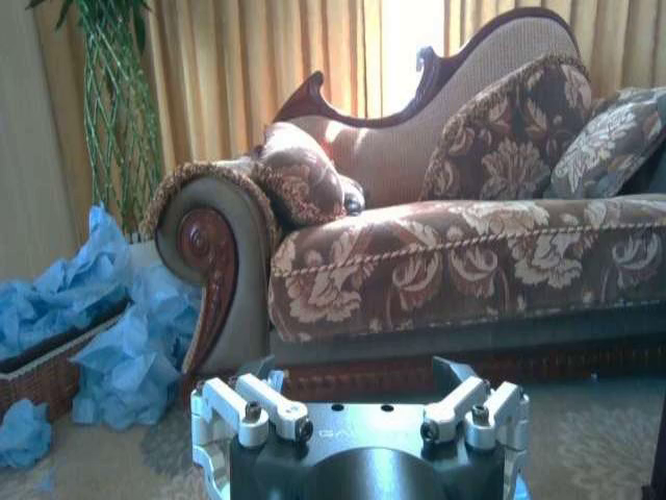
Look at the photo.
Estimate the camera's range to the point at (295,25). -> It's about 216.7 cm away.
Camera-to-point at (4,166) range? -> I'd say 179.9 cm.
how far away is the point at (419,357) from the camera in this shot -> The camera is 102.9 cm from the point at (419,357).
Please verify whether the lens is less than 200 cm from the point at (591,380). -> yep
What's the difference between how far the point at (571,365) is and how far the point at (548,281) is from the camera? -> About 13.6 cm.
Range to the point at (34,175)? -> About 189.8 cm.
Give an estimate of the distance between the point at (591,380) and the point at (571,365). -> About 19.3 cm, straight-line.
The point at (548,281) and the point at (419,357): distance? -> roughly 38.6 cm
